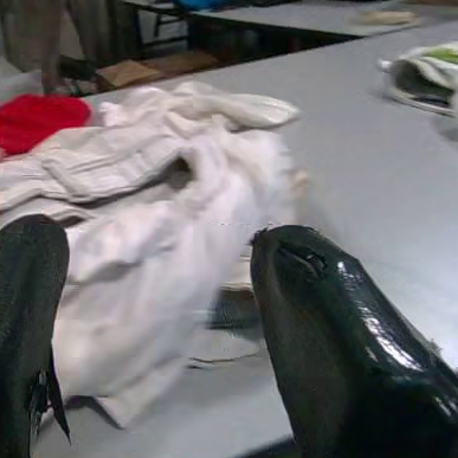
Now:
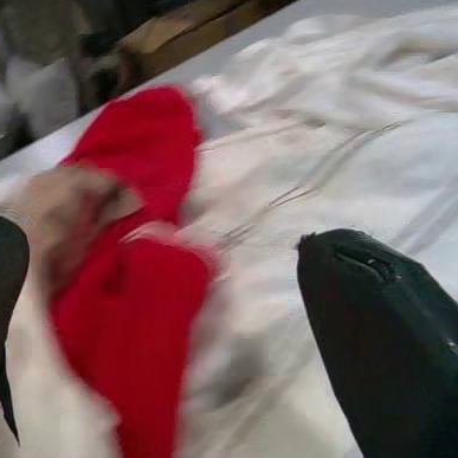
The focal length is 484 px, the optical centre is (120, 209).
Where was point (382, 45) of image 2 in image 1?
[200, 104]
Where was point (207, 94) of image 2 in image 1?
[105, 113]
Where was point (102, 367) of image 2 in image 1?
out of view
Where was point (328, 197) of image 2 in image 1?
[74, 151]
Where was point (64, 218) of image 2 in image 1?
out of view
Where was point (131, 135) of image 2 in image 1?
[26, 118]
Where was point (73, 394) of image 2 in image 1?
out of view
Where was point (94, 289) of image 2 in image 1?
out of view
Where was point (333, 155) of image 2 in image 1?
[90, 135]
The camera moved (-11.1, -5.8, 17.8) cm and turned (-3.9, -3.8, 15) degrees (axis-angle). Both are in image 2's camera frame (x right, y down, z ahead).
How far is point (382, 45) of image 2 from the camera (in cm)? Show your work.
In image 1: (200, 104)
Lens distortion: small
Without the rotation = (200, 104) rotated by (3.9, 3.8, -15) degrees = (199, 46)
Parallax in x = 199 − 382 = -183 px
Pixels from centre = 199 − 120 = 79 px
Depth = (focal length × move right − pixels from centre × move ahead) / parallax = (484 × (-11.1) − 79 × 17.8) / (-183) = (-5372.4 − 1406.2) / (-183) = -6778.6 / (-183) = 37.0 cm
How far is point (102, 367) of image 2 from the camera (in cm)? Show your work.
In image 1: out of view, so can't triangulate
Depth by eye ≈ 14.5 cm
